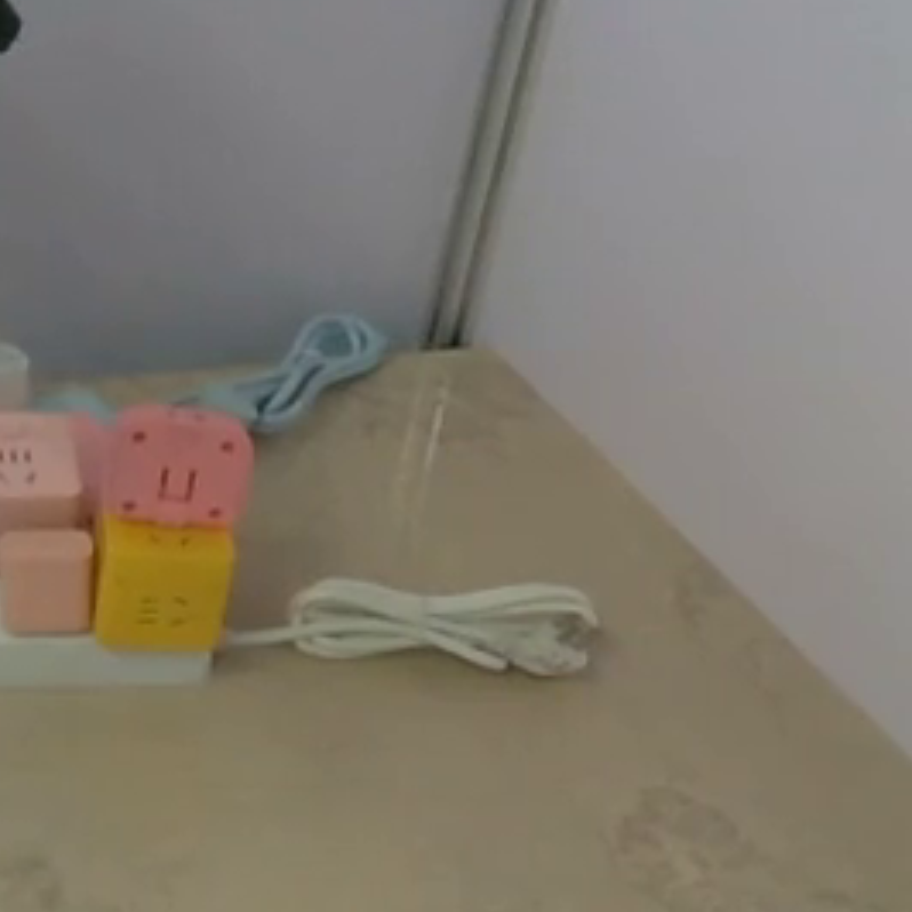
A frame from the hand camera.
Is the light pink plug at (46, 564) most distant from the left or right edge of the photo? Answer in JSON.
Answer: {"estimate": "right"}
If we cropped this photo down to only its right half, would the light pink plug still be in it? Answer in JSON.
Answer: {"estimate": "no"}
